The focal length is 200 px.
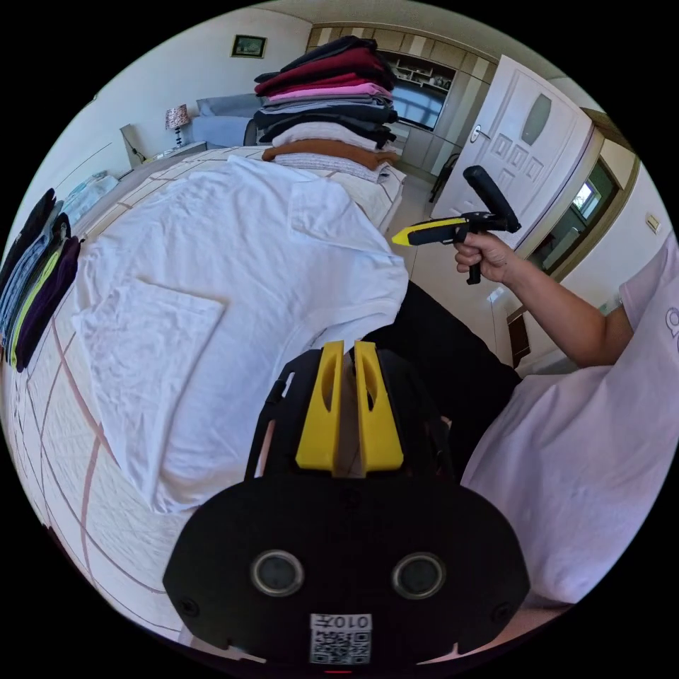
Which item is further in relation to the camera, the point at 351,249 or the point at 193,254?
the point at 351,249

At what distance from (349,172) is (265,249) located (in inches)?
15.71

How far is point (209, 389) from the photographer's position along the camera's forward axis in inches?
6.48

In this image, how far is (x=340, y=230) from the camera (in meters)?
0.309

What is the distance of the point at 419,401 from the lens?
8.2 centimetres

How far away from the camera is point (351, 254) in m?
0.313

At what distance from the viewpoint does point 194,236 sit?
0.769 feet

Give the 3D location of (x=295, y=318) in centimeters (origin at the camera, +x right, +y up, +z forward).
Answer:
(-5.8, 3.4, 24.1)

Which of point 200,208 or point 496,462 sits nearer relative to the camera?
point 496,462

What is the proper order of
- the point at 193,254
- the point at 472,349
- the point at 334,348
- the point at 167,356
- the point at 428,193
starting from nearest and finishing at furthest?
the point at 334,348 → the point at 167,356 → the point at 193,254 → the point at 472,349 → the point at 428,193

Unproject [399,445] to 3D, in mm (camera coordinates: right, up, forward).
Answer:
(21, -36, 65)

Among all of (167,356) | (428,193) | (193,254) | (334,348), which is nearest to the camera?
(334,348)

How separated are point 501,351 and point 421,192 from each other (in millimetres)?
2062

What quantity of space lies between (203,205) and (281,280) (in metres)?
0.299

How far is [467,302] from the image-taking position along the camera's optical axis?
1191 millimetres

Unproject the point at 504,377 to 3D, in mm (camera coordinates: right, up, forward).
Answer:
(284, -54, 274)

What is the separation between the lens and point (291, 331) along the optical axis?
0.771 feet

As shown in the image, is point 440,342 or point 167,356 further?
point 440,342

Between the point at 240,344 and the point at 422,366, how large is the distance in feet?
0.822

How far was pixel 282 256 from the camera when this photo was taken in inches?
9.87

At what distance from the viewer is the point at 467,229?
206 mm

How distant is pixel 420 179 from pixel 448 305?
7.692 feet

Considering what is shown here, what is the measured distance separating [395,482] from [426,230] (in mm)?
277
